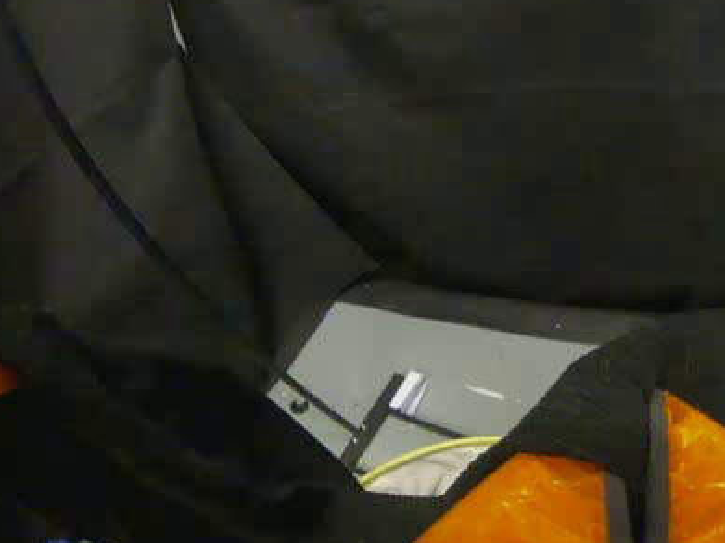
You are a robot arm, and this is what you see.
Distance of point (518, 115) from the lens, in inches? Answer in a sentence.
The range from the camera to point (518, 115) is 33.6 in.

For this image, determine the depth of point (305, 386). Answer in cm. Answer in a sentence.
The z-distance from the camera to point (305, 386) is 118.6 cm.

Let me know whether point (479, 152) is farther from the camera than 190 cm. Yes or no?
No.

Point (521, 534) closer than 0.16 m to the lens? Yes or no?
Yes.

